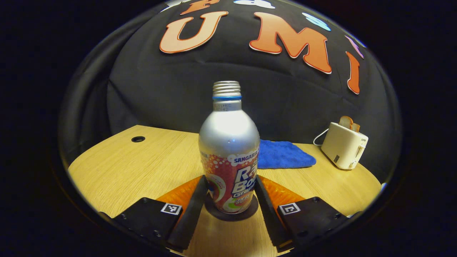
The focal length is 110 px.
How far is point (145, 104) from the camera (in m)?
0.37
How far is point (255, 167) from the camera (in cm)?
10.8
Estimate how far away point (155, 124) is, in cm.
41.0
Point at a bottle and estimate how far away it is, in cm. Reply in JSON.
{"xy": [229, 137], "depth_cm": 8.7}
